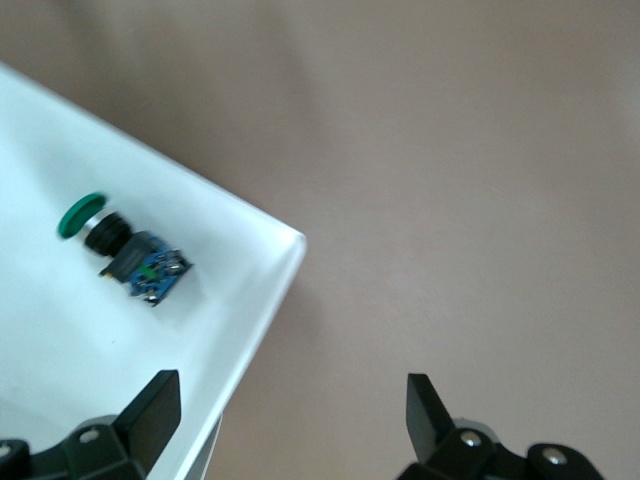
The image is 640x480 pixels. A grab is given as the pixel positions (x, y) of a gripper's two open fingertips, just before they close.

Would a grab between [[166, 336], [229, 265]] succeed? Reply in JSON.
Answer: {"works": false, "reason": "misses"}

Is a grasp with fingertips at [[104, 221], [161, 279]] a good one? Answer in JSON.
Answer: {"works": false, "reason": "too_narrow"}

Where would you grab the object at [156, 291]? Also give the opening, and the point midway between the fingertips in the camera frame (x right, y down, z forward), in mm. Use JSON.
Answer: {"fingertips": [[107, 285], [164, 219]], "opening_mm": 62, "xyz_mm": [-134, 8, 276]}

